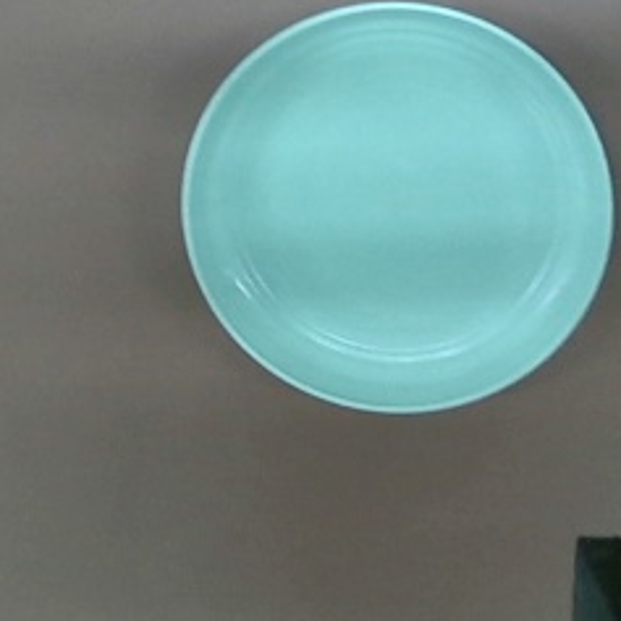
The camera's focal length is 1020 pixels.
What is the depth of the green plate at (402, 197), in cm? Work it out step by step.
Actual size ~ 19.7 cm
Opposite edges: (184, 207), (614, 207)
Size in pixels = 614 - 184 = 430 px
Depth = focal length * actual size / size in pixels = 1020 * 19.7 / 430 = 46.7 cm
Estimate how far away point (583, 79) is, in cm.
46.9
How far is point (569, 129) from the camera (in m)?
0.458
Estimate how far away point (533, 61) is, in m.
0.447
